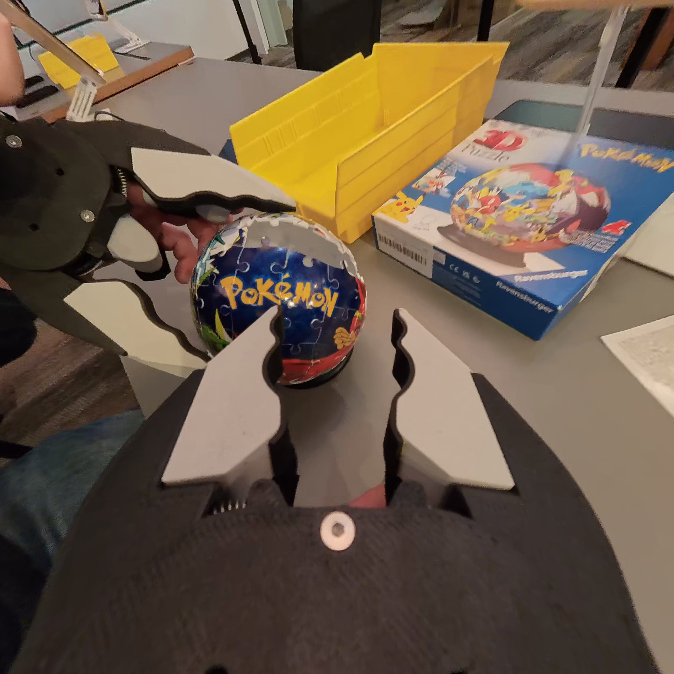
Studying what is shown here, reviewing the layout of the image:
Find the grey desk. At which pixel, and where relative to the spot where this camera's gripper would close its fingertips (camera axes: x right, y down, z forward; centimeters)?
(562, 403), offset (16.3, 6.3, 5.3)

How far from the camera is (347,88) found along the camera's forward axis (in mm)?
435

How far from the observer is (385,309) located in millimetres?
285

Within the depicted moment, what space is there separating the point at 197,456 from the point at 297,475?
170mm

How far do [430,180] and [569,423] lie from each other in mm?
256

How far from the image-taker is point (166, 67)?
1.238 meters

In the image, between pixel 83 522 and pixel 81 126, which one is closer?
pixel 83 522

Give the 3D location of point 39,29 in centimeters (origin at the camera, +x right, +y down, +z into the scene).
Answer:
(-81.3, -83.9, 77.2)

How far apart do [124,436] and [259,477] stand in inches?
12.04

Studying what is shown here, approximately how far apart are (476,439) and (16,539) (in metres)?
0.356

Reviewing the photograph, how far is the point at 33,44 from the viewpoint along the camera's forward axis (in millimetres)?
2736

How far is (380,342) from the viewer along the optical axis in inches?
10.46

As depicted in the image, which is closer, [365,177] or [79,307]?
[79,307]

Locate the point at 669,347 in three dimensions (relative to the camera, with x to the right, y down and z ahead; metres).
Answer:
(0.248, 0.008, 0.211)

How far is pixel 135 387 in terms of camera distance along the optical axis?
0.294 m

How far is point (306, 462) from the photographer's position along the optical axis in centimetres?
22.0

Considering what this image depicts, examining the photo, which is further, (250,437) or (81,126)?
(81,126)

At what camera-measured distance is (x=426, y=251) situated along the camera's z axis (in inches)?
10.47
